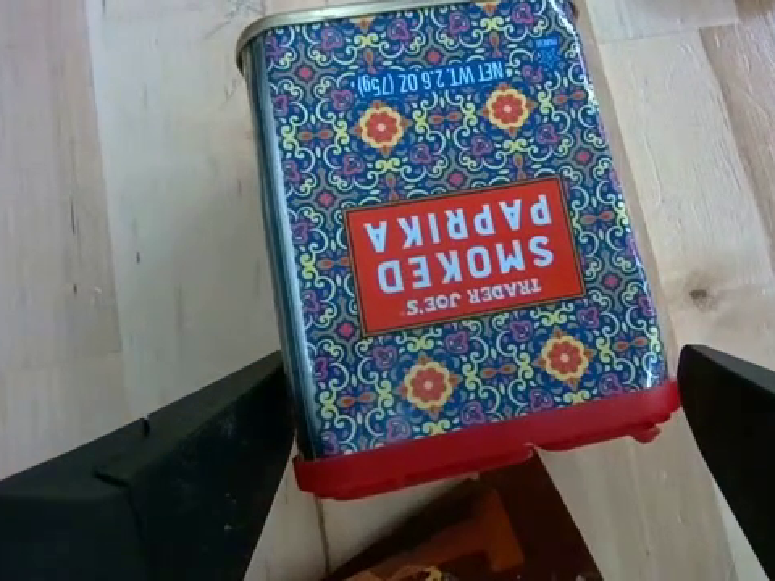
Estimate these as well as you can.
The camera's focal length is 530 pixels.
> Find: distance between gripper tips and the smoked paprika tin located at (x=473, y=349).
about 1.2 inches
